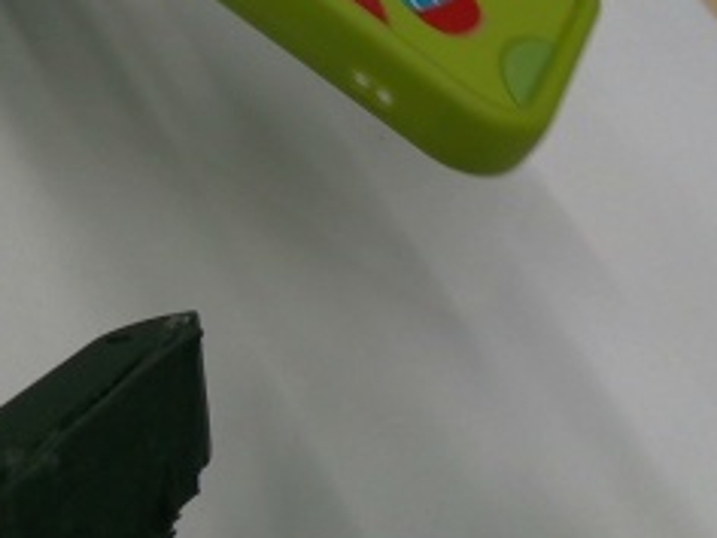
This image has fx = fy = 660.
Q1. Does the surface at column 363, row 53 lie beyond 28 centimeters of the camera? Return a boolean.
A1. False

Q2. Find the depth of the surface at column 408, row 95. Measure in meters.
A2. Roughly 0.112 meters

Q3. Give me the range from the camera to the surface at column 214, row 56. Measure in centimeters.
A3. Roughly 21.2 centimeters

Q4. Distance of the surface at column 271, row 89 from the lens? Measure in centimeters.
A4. Roughly 21.2 centimeters

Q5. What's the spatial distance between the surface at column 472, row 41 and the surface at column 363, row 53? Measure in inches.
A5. Roughly 0.9 inches

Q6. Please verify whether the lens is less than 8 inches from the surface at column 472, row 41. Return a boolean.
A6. True

